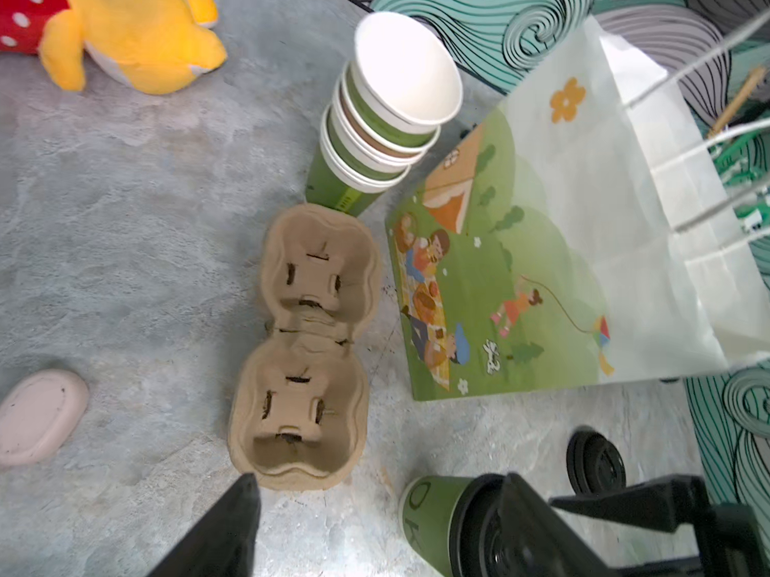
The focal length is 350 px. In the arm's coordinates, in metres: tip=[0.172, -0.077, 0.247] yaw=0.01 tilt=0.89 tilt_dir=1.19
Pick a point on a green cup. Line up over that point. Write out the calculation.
Green cup: pixel (437, 500)
Spot straight below the gripper: (260, 444)
Error right in the image ≈ 0.146 m
Error up in the image ≈ -0.043 m
Image right, in the arm's axes = (cos(yaw), sin(yaw)) = (cos(0.01), sin(0.01)) = (1.000, 0.010)
Image up, in the arm's axes = (-sin(yaw), cos(yaw)) = (-0.010, 1.000)
Move = error right × image right + error up × image up = 0.146 × (1.000, 0.010) + (-0.043) × (-0.010, 1.000) = (0.146, -0.042) m
Target = tip + move = (0.172, -0.077) + (0.146, -0.042) = (0.318, -0.119) m
Distance to move = √(0.146² + (-0.042)²) = 0.152 m
Already lined up (within 0.02 m)? 0.152 ≥ 0.02, so no
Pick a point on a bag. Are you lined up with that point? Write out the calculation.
Bag: pixel (567, 280)
Spot straight below the gripper: (260, 444)
Error right in the image ≈ 0.162 m
Error up in the image ≈ 0.098 m
Image right, in the arm's axes = (cos(yaw), sin(yaw)) = (cos(0.01), sin(0.01)) = (1.000, 0.010)
Image up, in the arm's axes = (-sin(yaw), cos(yaw)) = (-0.010, 1.000)
Move = error right × image right + error up × image up = 0.162 × (1.000, 0.010) + 0.098 × (-0.010, 1.000) = (0.161, 0.100) m
Target = tip + move = (0.172, -0.077) + (0.161, 0.100) = (0.333, 0.023) m
Distance to move = √(0.161² + 0.100²) = 0.190 m
Lined up (within 0.02 m)? 0.190 ≥ 0.02, so no
